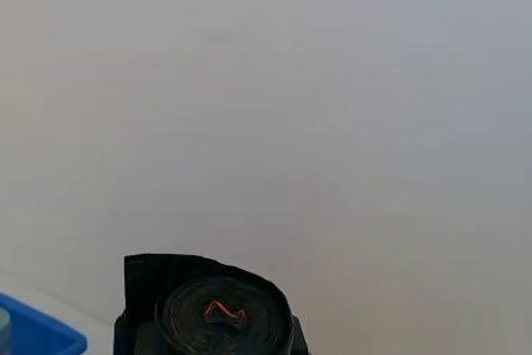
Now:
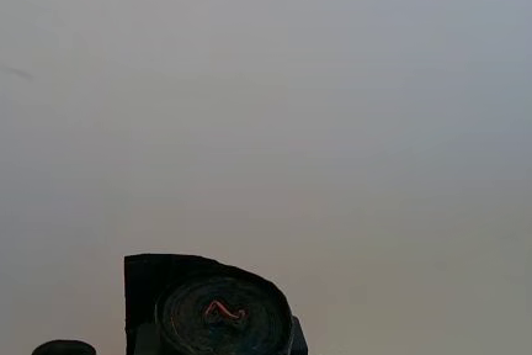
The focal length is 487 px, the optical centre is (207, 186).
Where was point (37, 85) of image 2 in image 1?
[235, 50]
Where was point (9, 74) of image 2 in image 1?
[205, 40]
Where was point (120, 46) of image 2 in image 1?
out of view
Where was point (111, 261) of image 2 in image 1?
[315, 252]
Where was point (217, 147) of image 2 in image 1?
[464, 111]
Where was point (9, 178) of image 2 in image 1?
[202, 155]
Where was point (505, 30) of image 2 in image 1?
out of view
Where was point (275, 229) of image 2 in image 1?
out of view
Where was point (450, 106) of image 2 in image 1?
out of view
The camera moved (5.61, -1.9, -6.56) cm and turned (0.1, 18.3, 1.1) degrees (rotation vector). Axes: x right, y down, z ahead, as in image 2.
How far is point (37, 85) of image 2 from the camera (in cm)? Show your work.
Same point in image 1: (235, 50)
Lens distortion: small
With the camera's turn undone = (235, 50) rotated by (-0.1, -18.3, -1.1) degrees = (74, 47)
Shift in y = 47 - 85 = -38 px
Pixels from centre = 47 - 186 = -139 px
Depth = (focal length × move down - pixels from centre × move ahead) / shift = (487 × (-1.9) - (-139) × (-6.56)) / (-38) = (-925.3 - 911.84) / (-38) = -1837.14 / (-38) = 48.3 cm
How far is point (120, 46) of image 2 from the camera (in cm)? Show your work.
Same point in image 1: out of view, so can't triangulate
Estimated depth ≈ 45.8 cm
